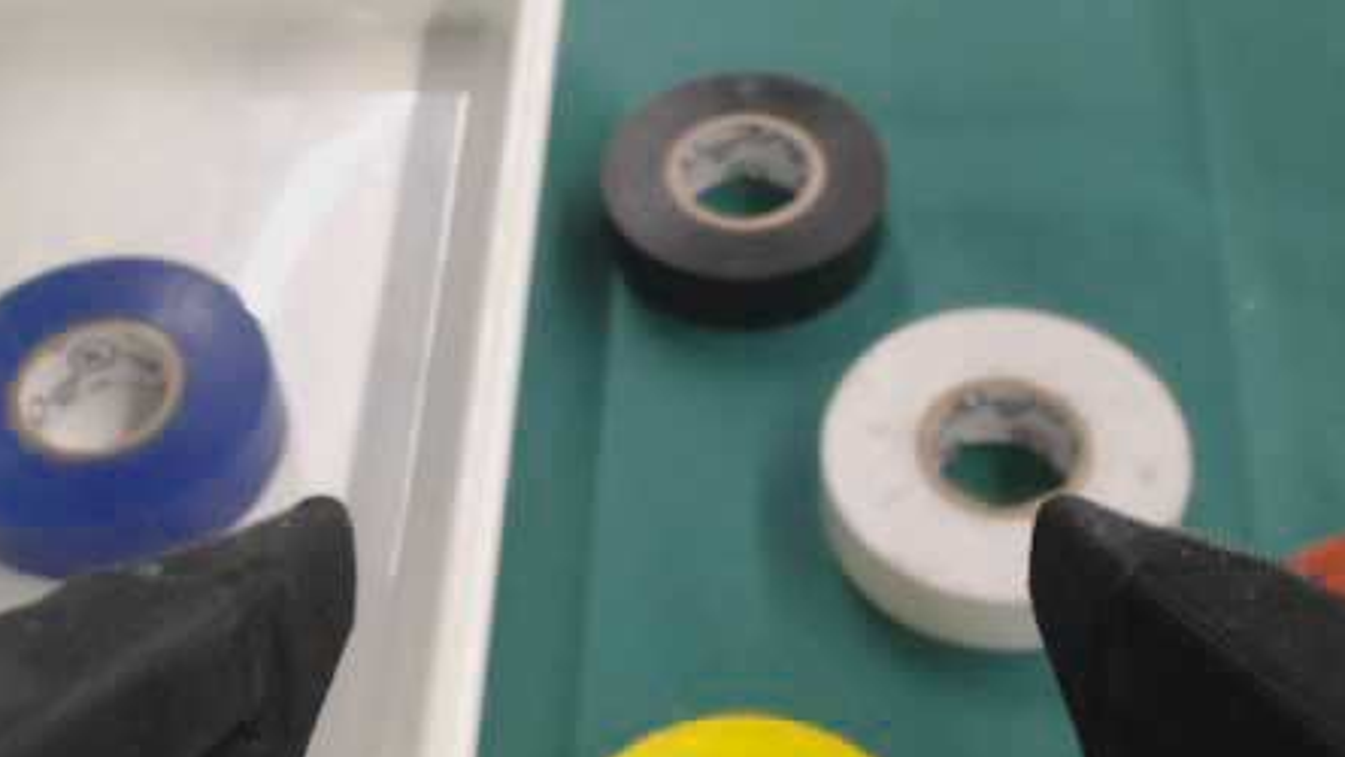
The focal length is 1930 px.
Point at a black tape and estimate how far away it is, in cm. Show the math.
Location: (707, 264)
Edge pixels: (607, 199), (883, 199)
Apparent span = 883 - 607 = 276 px
Physical span: about 6.4 cm
Distance = focal length * physical span / apparent span = 1930 * 6.4 / 276 = 44.8 cm
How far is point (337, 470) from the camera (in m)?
0.42
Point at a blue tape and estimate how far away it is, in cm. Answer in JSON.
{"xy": [146, 343], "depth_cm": 41.9}
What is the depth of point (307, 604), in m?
0.15
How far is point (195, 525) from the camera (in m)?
0.40
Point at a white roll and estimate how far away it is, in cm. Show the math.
Location: (989, 373)
Edge pixels: (856, 586), (1120, 345)
Apparent span = sqrt((1120 - 856)^2 + (586 - 345)^2) = 357 px
Physical span: about 7.9 cm
Distance = focal length * physical span / apparent span = 1930 * 7.9 / 357 = 42.7 cm
